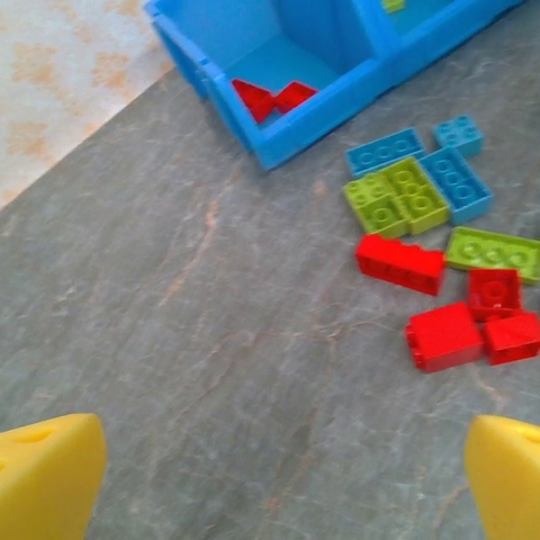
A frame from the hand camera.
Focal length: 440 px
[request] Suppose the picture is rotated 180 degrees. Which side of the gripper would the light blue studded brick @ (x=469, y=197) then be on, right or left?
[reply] left
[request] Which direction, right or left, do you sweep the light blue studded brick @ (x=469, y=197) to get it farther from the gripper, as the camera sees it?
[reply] right
